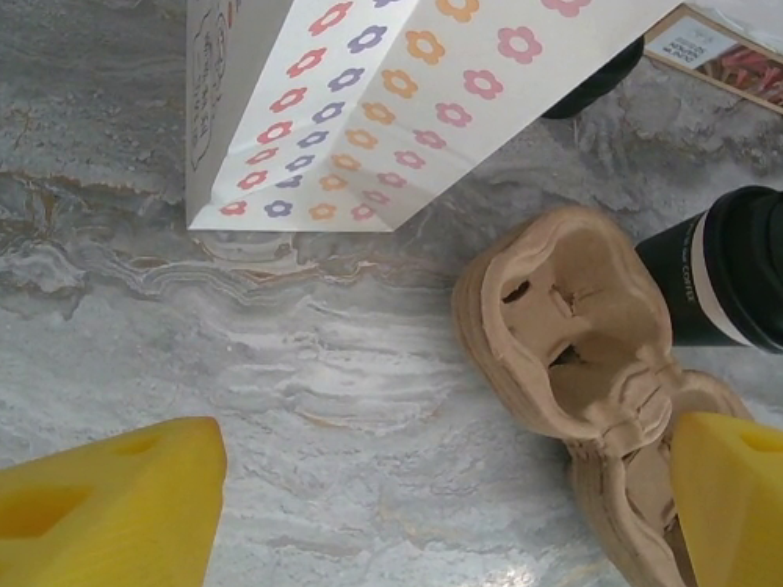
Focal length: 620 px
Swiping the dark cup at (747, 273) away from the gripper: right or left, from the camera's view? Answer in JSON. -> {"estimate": "right"}
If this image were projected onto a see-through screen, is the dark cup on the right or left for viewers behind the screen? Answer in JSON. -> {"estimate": "left"}
